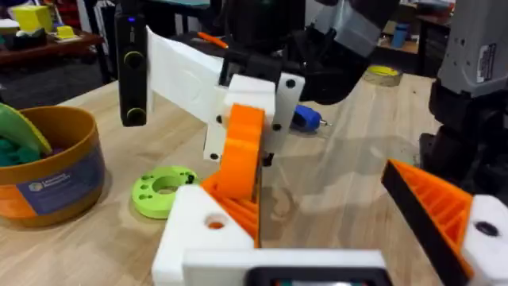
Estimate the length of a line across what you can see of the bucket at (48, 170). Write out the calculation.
True size ≈ 15.6 cm
Opposite edges: (53, 106), (53, 224)
Size in pixels = 224 − 106 = 118 px
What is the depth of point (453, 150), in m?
0.413
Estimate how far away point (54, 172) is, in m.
0.304
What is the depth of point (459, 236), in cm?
11.5
